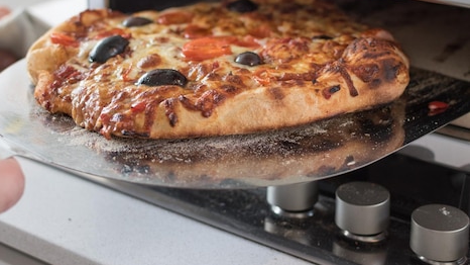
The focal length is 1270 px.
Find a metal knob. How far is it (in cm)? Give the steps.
Pixel: (362, 210)
Endpoints: (353, 182), (373, 242)
Size in pixels = √((373 − 353)² + (242 − 182)²) = 63 px
True size ≈ 4.2 cm
Depth = focal length × true size / size in pixels = 1270 × 4.2 / 63 = 84.7 cm
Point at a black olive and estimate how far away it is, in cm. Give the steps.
Pixel: (162, 78)
Endpoints: (139, 78), (187, 78)
Size in pixels = 187 − 139 = 48 px
True size ≈ 3.1 cm
Depth = focal length × true size / size in pixels = 1270 × 3.1 / 48 = 82.0 cm
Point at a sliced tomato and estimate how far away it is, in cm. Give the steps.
Pixel: (208, 48)
Endpoints: (183, 52), (235, 39)
Size in pixels = √((235 − 183)² + (52 − 39)²) = 54 px
True size ≈ 3.7 cm
Depth = focal length × true size / size in pixels = 1270 × 3.7 / 54 = 87.0 cm
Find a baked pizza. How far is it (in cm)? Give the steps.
Pixel: (214, 67)
Endpoints: (29, 73), (407, 61)
Size in pixels = √((407 − 29)² + (73 − 61)²) = 378 px
True size ≈ 25.4 cm
Depth = focal length × true size / size in pixels = 1270 × 25.4 / 378 = 85.3 cm
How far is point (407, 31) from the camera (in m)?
0.97
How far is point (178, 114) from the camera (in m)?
0.80
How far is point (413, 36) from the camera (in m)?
0.96
